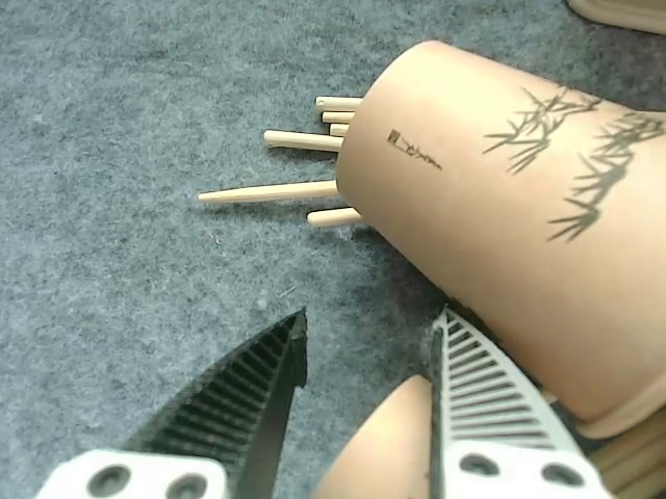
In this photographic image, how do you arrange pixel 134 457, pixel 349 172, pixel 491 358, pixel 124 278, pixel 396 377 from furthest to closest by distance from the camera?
1. pixel 124 278
2. pixel 396 377
3. pixel 349 172
4. pixel 491 358
5. pixel 134 457

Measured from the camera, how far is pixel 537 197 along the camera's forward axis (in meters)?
0.091

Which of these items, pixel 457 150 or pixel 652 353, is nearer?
pixel 652 353

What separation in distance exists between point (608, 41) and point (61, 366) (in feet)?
0.770

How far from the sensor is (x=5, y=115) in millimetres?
205

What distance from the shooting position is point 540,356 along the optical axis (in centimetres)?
9.5

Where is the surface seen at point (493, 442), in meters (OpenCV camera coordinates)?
(0.028, 0.033, 0.081)

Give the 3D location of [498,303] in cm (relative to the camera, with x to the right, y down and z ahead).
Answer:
(3.5, 1.2, 9.9)

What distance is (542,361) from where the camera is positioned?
0.312 ft

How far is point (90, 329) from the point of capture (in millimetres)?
175

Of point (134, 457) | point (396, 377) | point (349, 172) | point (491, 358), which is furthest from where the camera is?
point (396, 377)

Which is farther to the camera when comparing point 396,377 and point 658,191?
point 396,377

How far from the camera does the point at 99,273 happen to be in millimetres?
180

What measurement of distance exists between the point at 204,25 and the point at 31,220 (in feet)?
0.355

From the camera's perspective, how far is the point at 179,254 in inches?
6.99

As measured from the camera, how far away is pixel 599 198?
0.086 meters

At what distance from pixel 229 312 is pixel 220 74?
9.9 centimetres

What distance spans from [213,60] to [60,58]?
0.236 feet

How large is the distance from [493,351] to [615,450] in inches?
2.74

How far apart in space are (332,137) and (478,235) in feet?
0.299

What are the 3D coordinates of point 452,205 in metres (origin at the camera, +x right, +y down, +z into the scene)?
(0.026, -0.009, 0.101)

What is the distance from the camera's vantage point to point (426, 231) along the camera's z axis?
0.352ft
